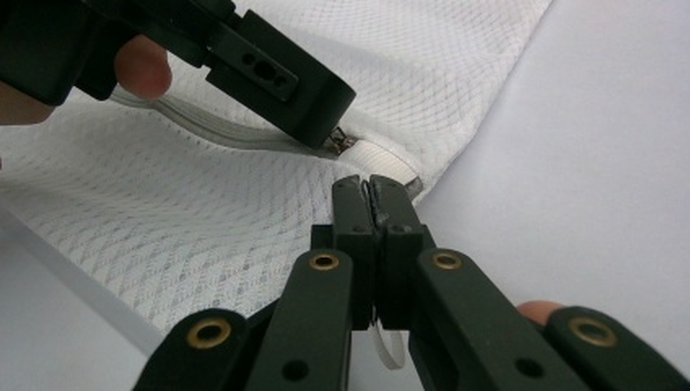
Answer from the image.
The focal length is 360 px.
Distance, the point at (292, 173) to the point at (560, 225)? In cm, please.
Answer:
11.2 centimetres.
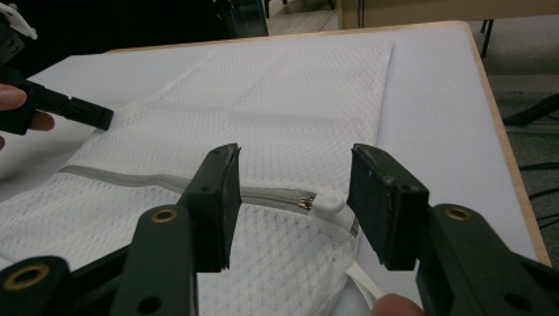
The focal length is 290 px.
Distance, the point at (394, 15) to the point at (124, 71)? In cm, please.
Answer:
90.4 centimetres.
